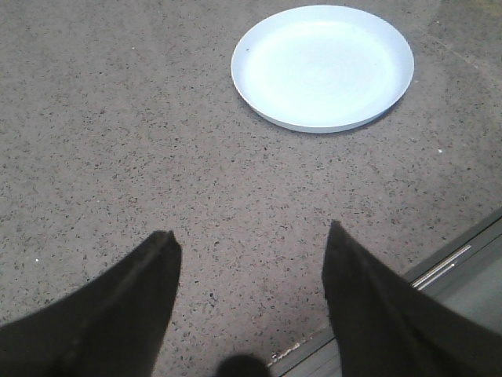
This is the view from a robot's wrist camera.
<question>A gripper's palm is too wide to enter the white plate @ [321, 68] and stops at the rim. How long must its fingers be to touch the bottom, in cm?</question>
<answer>1.5</answer>
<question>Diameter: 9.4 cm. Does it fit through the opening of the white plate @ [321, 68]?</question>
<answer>Yes.</answer>
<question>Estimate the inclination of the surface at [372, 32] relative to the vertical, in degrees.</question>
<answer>54</answer>
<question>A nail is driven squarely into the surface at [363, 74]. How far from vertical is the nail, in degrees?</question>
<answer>1</answer>
